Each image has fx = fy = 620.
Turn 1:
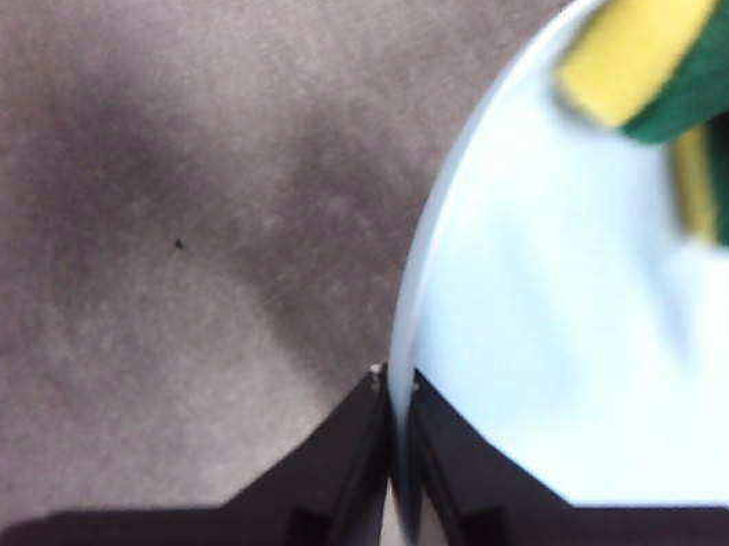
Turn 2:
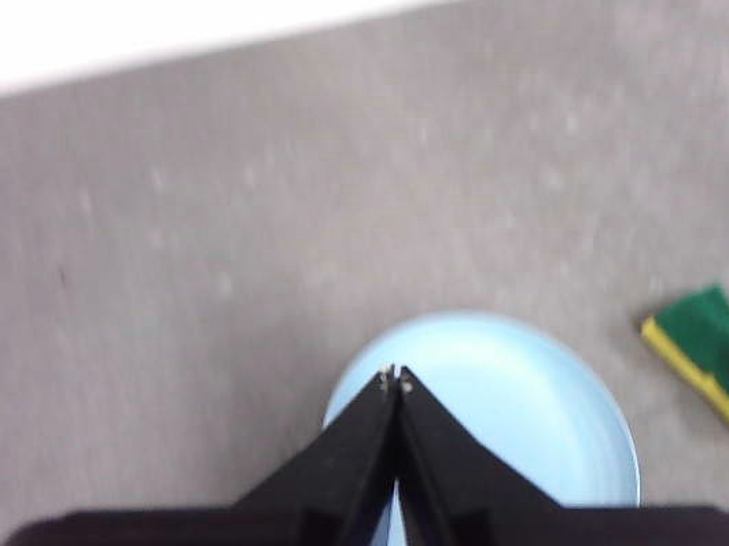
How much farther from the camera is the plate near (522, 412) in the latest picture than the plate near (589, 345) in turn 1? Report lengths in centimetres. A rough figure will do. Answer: 27cm.
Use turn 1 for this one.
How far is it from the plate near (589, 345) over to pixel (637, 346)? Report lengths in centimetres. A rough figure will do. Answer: 2cm.
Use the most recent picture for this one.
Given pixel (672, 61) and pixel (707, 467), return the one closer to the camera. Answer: Pixel (707, 467).
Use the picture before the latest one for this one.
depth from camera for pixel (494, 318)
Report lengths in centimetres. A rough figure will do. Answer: 15cm.
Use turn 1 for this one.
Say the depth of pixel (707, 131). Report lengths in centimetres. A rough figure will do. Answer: 18cm.
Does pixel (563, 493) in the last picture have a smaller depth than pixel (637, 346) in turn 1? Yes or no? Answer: No.
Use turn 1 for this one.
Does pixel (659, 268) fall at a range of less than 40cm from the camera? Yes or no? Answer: Yes.
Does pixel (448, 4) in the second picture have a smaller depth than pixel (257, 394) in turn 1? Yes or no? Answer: No.
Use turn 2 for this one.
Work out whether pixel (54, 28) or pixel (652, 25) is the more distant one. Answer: Pixel (652, 25).
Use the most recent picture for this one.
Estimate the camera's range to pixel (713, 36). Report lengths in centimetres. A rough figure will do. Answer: 77cm.
